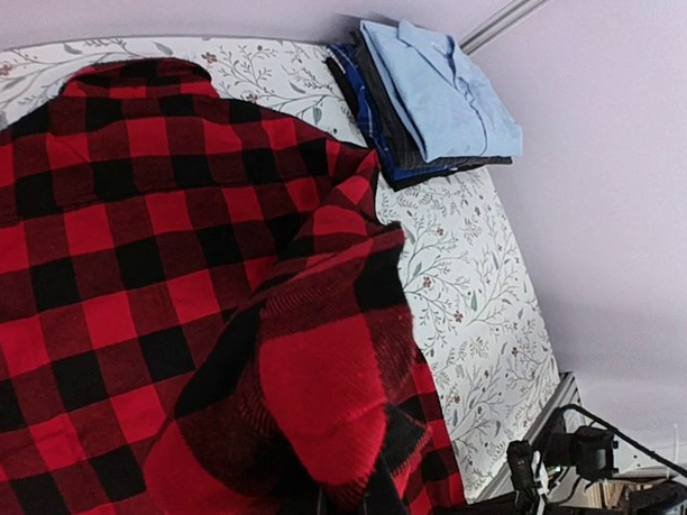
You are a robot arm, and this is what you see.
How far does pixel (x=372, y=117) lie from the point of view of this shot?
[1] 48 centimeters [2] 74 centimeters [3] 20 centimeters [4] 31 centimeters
1
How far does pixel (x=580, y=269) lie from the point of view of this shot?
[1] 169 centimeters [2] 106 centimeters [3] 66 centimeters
3
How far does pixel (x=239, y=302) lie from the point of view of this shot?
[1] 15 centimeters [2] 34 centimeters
2
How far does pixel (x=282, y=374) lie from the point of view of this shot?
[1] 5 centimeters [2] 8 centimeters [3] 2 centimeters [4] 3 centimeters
2
